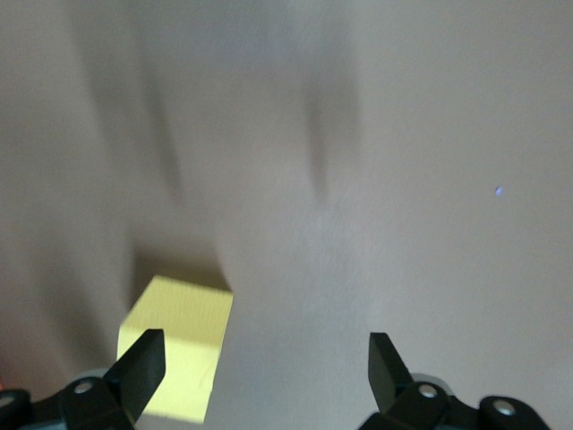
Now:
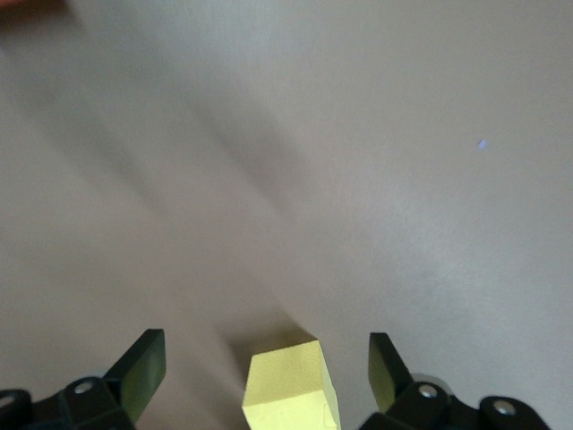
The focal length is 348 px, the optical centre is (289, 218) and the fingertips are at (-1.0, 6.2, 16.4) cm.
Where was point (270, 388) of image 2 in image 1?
[161, 322]
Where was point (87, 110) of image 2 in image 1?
out of view
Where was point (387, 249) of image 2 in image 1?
[355, 242]
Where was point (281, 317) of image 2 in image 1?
[207, 252]
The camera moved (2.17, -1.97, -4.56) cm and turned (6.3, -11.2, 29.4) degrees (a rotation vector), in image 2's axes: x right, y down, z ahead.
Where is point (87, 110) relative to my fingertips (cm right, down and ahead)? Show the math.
In image 1: out of view, so can't triangulate
Depth: about 25.6 cm
Right of the camera: about -15.0 cm
Down from the camera: about -8.0 cm
From the fingertips = (right, down, depth) - fingertips = (-15.0, -8.0, 25.6) - (-1.0, 6.2, 16.4) = (-14.0, -14.2, 9.2) cm
Between the fingers? no
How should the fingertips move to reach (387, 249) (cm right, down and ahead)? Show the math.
In image 1: (355, 242)
Lens distortion: small
With the camera's turn undone = (355, 242) rotated by (-6.3, 11.2, -29.4) degrees = (441, 226)
Disparity in x = 441 - 387 = 54 px
Pixels from centre = 441 - 289 = 152 px
Depth = (focal length * move right - pixels from centre * move ahead) / disparity = (348 * 2.17 - 152 * (-4.56)) / 54 = (755.16 - (-693.12)) / 54 = 1448.28 / 54 = 26.8 cm
Right of the camera = (x - centre x) * depth / focal length = (387 - 289) * 26.8 / 348 = 7.5 cm
Down from the camera = (y - centre y) * depth / focal length = (249 - 218) * 26.8 / 348 = 2.4 cm
From the fingertips = (right, down, depth) - fingertips = (7.5, 2.4, 26.8) - (-1.0, 6.2, 16.4) = (8.5, -3.8, 10.4) cm
Between the fingers? no
